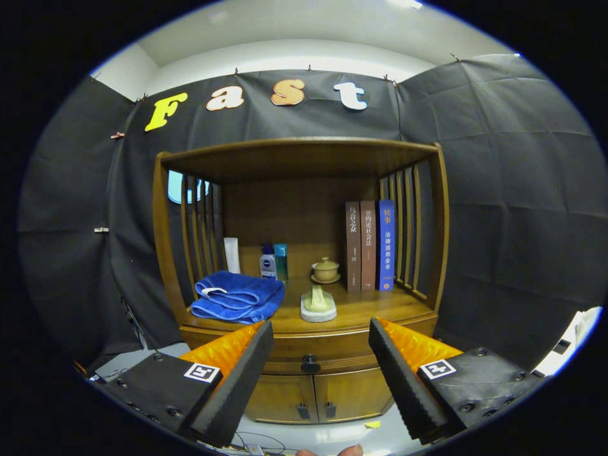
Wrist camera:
the closed drawer at (320, 353) or the spot at pixel (218, 366) nearer to camera
Answer:
the spot at pixel (218, 366)
Along the viewing direction, how far away is the spot at pixel (465, 278) (inches)?
Answer:
27.7 inches
Depth estimate for the spot at pixel (176, 363), please. Report lengths in inches.
Answer:
2.3 inches
How far from the camera would you say the spot at pixel (219, 259) is (inches)?
Answer:
24.0 inches
How far is the spot at pixel (440, 184) from me, looking through this camera (inches)?
Answer:
13.1 inches
How far is the spot at pixel (424, 204) from where the picture was taken (inches)?
Answer:
34.8 inches
